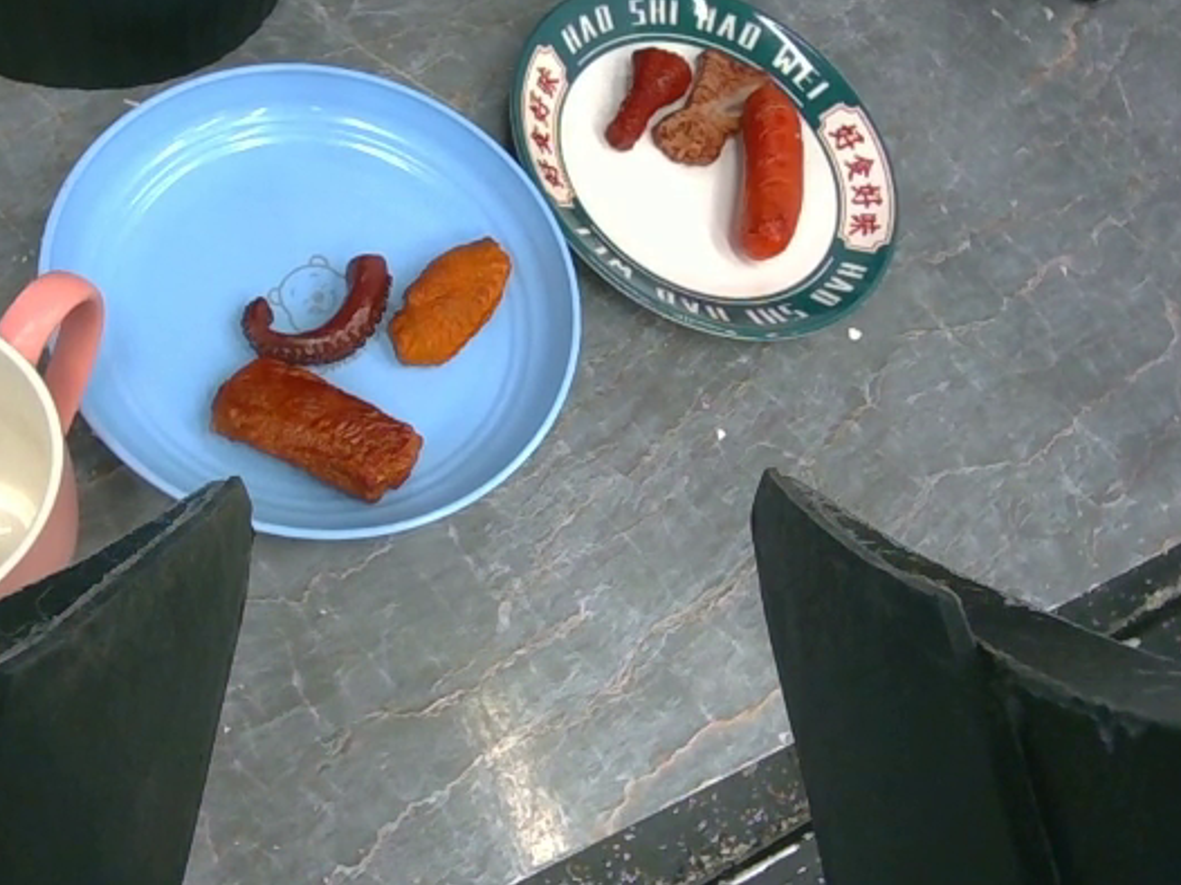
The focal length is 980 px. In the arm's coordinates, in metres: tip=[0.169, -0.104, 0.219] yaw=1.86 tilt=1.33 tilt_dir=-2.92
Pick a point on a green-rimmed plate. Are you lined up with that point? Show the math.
Green-rimmed plate: at (643, 210)
Spot straight below the gripper: (334, 690)
Gap right in the picture ≈ 0.124 m
Gap up in the picture ≈ 0.218 m
Picture right, in the arm's axes = (cos(yaw), sin(yaw)) = (cos(1.86), sin(1.86)) = (-0.285, 0.958)
Picture up, in the arm's axes = (-sin(yaw), cos(yaw)) = (-0.958, -0.285)
Move = gap right × picture right + gap up × picture up = 0.124 × (-0.285, 0.958) + 0.218 × (-0.958, -0.285) = (-0.244, 0.057) m
Goal = tip + move = (0.169, -0.104) + (-0.244, 0.057) = (-0.075, -0.047) m
Length of the move = √((-0.244)² + 0.057²) = 0.251 m
Lined up (within 0.02 m)? 0.251 ≥ 0.02, so no
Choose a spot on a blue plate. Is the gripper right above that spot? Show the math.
Blue plate: at (279, 169)
Spot straight below the gripper: (334, 690)
Gap right in the picture ≈ -0.039 m
Gap up in the picture ≈ 0.202 m
Picture right, in the arm's axes = (cos(yaw), sin(yaw)) = (cos(1.86), sin(1.86)) = (-0.285, 0.958)
Picture up, in the arm's axes = (-sin(yaw), cos(yaw)) = (-0.958, -0.285)
Move = gap right × picture right + gap up × picture up = -0.039 × (-0.285, 0.958) + 0.202 × (-0.958, -0.285) = (-0.182, -0.095) m
Goal = tip + move = (0.169, -0.104) + (-0.182, -0.095) = (-0.013, -0.199) m
Length of the move = √((-0.182)² + (-0.095)²) = 0.205 m
Lined up (within 0.02 m)? 0.205 ≥ 0.02, so no
